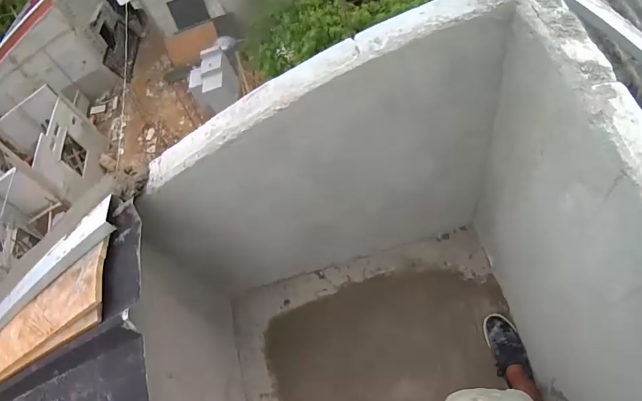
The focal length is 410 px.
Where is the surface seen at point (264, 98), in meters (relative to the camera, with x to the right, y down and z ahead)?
(-0.114, -0.203, 0.790)

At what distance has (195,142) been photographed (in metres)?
0.84

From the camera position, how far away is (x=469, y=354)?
3.858ft

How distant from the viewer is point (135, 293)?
2.457ft

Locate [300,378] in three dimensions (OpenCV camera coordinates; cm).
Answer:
(-8.0, 59.4, 129.5)

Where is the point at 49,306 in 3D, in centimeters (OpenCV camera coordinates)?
(-70.9, 23.1, 86.2)

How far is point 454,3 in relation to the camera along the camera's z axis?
2.221 ft

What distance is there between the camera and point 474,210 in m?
1.29

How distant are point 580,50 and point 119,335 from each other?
975mm

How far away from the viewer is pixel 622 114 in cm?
48.0

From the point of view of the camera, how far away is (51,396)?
824mm

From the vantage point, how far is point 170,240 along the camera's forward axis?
1.03 metres

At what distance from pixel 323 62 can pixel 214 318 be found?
90.1 cm

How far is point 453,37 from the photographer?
68.6 cm
